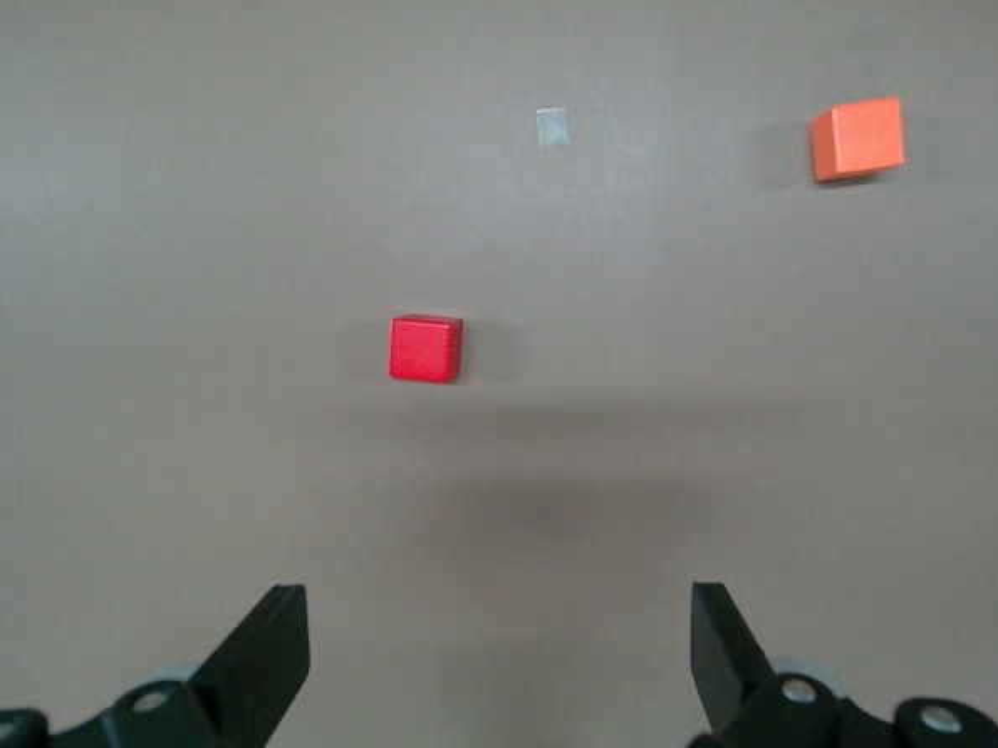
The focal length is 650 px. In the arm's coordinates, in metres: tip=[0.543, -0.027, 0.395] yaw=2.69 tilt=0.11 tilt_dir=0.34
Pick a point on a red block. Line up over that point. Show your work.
Red block: at (426, 341)
Going straight down, the gripper lands at: (565, 349)
Offset right in the image ≈ -0.106 m
Offset up in the image ≈ 0.015 m
Image right, in the arm's axes = (cos(yaw), sin(yaw)) = (cos(2.69), sin(2.69)) = (-0.900, 0.436)
Image up, in the arm's axes = (-sin(yaw), cos(yaw)) = (-0.436, -0.900)
Move = offset right × image right + offset up × image up = -0.106 × (-0.900, 0.436) + 0.015 × (-0.436, -0.900) = (0.089, -0.060) m
New position = tip + move = (0.543, -0.027) + (0.089, -0.060) = (0.632, -0.087) m
Distance to move = √(0.089² + (-0.060)²) = 0.107 m
Already lined up (within 0.02 m)? 0.107 ≥ 0.02, so no
